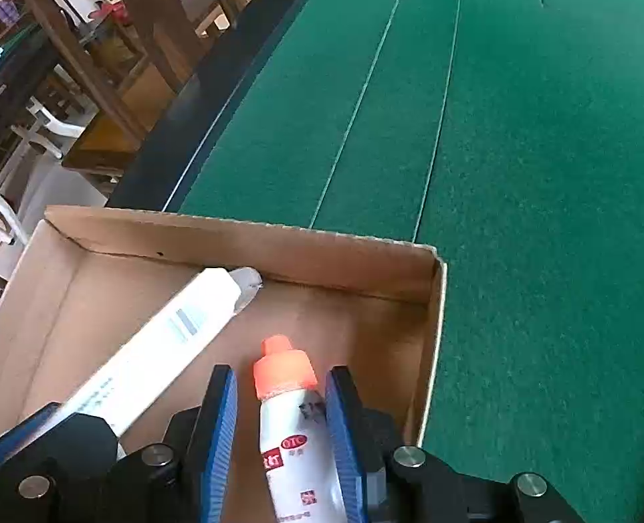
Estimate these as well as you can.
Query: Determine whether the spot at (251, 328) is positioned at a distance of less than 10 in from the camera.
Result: Yes.
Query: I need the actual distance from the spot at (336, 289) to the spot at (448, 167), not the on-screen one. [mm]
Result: Around 83 mm.
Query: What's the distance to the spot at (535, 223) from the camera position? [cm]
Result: Estimated at 16 cm.
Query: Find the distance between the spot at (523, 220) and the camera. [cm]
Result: The spot at (523, 220) sits about 16 cm away.
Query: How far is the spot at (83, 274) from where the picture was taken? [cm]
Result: Looks like 21 cm.
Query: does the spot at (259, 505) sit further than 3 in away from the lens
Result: Yes.
